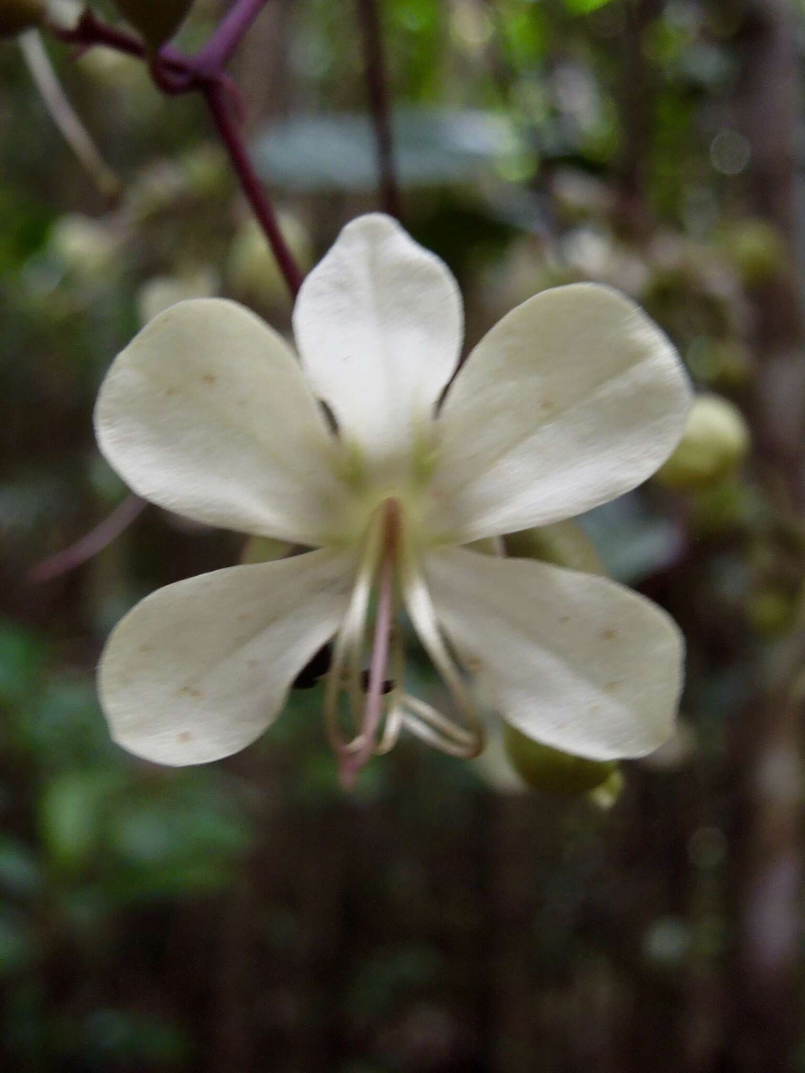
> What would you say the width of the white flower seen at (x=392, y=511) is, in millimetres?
32 millimetres.
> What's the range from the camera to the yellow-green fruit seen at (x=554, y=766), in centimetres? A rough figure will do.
9 centimetres.
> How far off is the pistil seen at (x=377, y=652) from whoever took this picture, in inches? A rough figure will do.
4 inches.
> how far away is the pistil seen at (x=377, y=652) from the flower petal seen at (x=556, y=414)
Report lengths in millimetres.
18 millimetres.
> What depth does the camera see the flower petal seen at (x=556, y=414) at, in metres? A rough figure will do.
0.09 metres.
